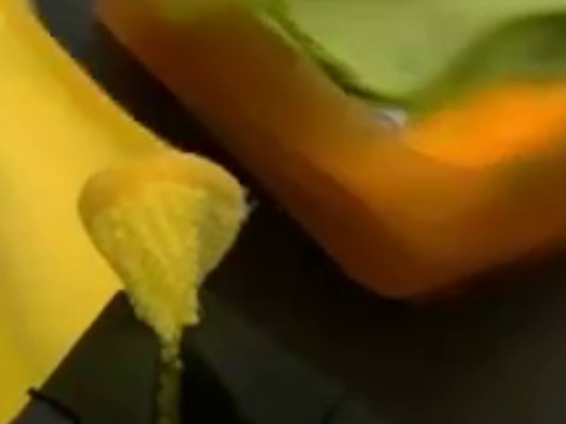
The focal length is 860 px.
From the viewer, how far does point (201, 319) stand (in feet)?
0.312

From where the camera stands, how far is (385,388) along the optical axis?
300mm

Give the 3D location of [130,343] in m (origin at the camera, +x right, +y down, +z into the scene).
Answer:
(-0.016, 0.013, 0.087)

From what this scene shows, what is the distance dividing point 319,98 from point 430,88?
3.9 centimetres

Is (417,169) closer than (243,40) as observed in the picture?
Yes

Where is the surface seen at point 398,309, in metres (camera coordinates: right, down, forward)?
(0.039, 0.035, 0.332)

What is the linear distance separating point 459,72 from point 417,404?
0.383 ft

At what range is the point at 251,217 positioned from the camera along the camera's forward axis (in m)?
0.348

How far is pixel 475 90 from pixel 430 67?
1.9 centimetres

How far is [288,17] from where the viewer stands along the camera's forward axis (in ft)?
1.071

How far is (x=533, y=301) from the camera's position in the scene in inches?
13.95

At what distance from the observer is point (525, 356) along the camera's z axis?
330mm

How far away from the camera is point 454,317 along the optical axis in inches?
13.23

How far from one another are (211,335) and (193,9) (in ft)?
0.933

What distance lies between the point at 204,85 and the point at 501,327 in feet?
0.494

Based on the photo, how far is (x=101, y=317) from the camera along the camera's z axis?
0.094 metres

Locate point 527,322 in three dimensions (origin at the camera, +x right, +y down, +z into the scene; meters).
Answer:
(0.086, 0.040, 0.344)

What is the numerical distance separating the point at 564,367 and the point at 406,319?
0.055 meters

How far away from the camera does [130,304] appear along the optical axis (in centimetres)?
9.9
